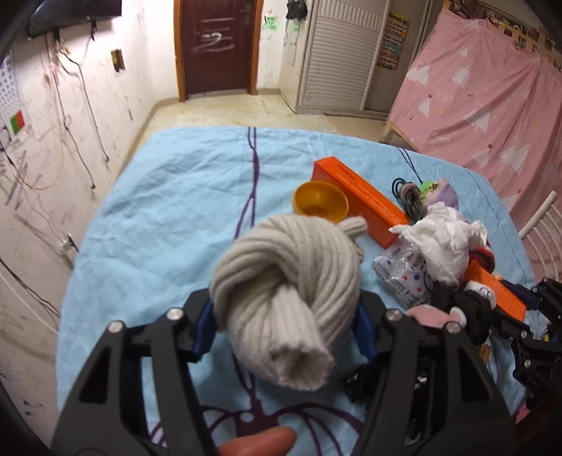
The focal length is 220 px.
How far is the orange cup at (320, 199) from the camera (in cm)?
15.8
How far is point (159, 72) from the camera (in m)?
1.609
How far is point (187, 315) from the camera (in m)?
0.074
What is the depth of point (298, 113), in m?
1.941
